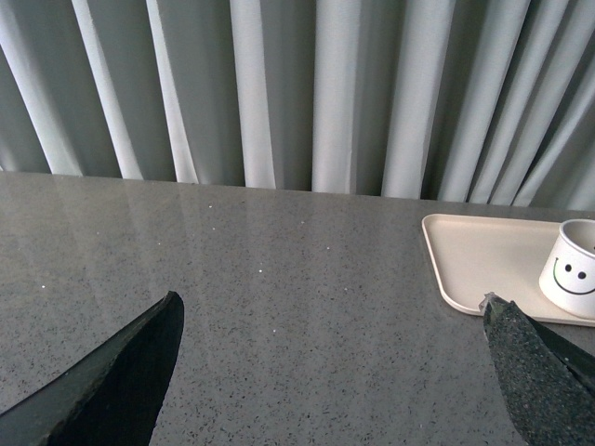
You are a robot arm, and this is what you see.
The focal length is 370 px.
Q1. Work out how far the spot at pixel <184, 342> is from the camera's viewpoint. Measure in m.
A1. Estimated at 0.391 m.

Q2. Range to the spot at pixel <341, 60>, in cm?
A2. Maybe 55.6 cm.

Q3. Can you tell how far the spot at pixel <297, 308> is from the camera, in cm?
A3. About 43.6 cm.

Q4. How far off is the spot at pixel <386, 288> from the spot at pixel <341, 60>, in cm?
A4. I'd say 34.2 cm.

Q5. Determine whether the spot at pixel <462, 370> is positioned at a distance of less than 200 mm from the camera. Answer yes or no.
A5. No.

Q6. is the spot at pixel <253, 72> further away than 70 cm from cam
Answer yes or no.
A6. No.

